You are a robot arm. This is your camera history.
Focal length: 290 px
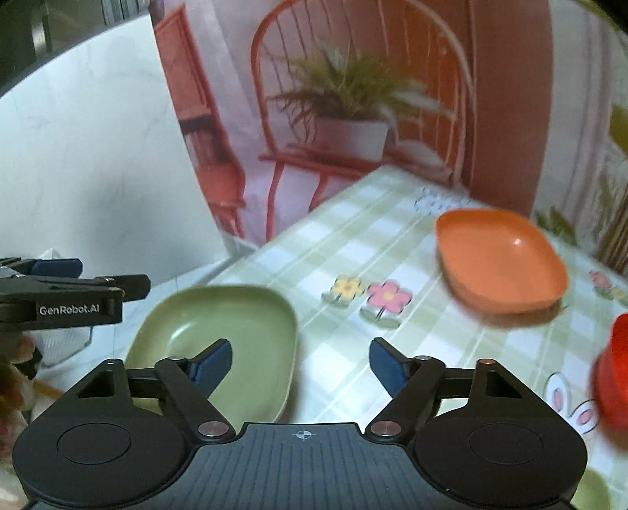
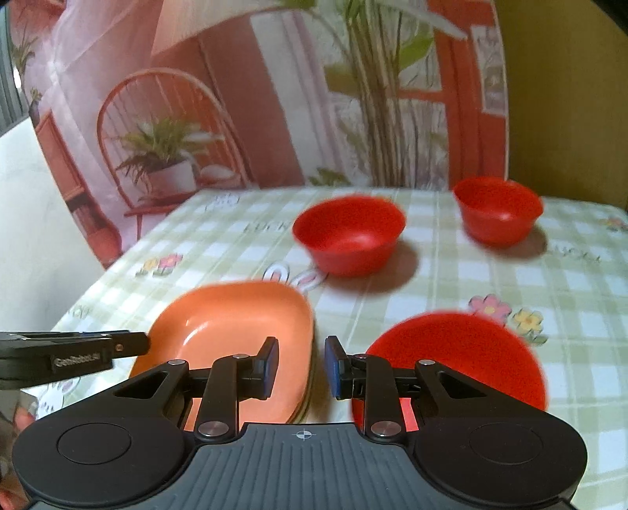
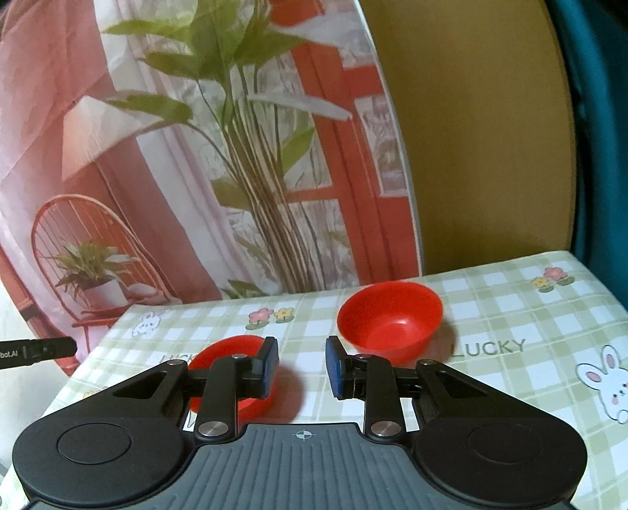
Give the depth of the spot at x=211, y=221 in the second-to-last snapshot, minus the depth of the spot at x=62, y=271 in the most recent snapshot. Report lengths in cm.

-9.7 cm

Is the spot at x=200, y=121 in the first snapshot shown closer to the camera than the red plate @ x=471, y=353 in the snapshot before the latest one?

no

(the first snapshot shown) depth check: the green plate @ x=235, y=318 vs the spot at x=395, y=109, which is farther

the spot at x=395, y=109

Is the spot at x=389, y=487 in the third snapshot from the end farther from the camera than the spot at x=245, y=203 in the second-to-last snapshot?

no

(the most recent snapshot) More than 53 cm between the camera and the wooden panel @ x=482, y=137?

no

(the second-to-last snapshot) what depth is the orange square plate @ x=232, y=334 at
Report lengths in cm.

22.4 cm

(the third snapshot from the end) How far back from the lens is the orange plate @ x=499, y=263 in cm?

27.1 cm

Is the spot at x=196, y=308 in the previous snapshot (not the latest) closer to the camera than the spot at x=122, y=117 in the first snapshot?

yes

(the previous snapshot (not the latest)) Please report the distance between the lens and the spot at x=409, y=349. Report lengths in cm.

18.0 cm

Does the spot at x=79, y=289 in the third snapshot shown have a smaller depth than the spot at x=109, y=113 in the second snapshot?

no

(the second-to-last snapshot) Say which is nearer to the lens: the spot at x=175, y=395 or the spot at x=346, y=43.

the spot at x=175, y=395

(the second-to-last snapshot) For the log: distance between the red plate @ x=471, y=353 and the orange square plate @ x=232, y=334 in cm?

17.8 cm

